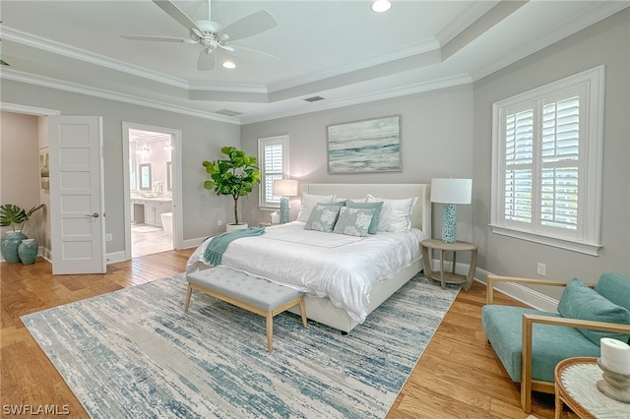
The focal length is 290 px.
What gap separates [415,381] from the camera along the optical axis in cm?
202

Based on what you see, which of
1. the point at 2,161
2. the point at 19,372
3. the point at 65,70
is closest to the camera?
the point at 19,372

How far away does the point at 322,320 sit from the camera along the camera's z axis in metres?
2.71

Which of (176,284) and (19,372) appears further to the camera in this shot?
(176,284)

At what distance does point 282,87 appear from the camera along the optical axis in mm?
5059

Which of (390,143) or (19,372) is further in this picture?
(390,143)

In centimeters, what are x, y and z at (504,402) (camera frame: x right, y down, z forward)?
(117, 120, 182)

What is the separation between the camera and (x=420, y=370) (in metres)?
2.14

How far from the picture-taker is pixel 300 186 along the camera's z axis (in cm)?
591

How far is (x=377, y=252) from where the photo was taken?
2.98 m

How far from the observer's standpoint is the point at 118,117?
4945mm

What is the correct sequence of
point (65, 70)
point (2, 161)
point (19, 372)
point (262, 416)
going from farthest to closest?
point (2, 161)
point (65, 70)
point (19, 372)
point (262, 416)

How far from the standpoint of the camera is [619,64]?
2.38 m

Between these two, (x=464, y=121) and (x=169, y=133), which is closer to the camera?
(x=464, y=121)

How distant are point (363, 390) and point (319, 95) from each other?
4272 mm

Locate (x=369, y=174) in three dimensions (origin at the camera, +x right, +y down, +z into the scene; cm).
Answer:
(93, -60, 502)

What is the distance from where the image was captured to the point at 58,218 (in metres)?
4.27

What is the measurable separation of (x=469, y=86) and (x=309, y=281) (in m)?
3.48

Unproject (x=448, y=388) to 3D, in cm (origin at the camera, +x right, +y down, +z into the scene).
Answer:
(89, 119, 196)

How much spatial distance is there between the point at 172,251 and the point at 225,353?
13.3 ft

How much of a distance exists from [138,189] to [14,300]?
23.4ft

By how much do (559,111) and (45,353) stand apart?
16.5 ft

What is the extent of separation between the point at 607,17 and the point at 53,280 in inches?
267
